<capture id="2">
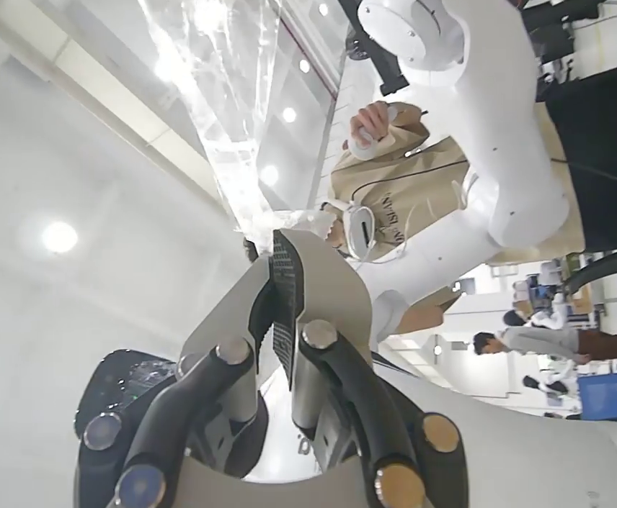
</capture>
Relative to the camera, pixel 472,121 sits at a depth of 0.345 meters.
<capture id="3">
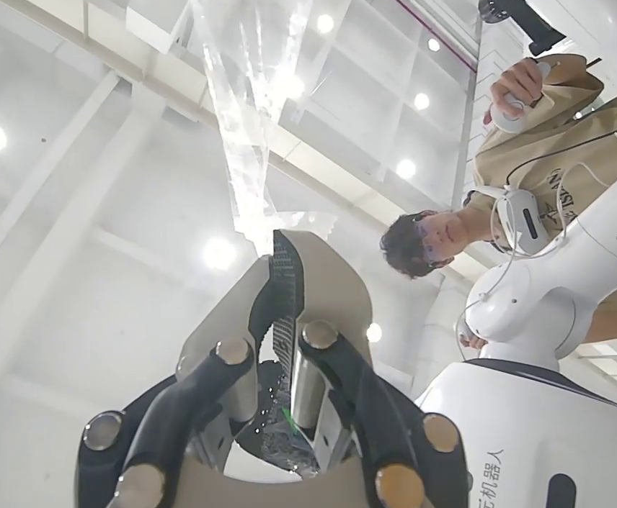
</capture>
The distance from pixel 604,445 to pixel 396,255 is 0.646 meters.
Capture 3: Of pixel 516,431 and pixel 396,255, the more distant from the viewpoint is pixel 396,255.
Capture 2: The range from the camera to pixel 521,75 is 0.311 meters.
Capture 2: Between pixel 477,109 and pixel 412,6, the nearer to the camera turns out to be pixel 412,6.
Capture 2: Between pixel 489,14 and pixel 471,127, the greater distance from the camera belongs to pixel 471,127.
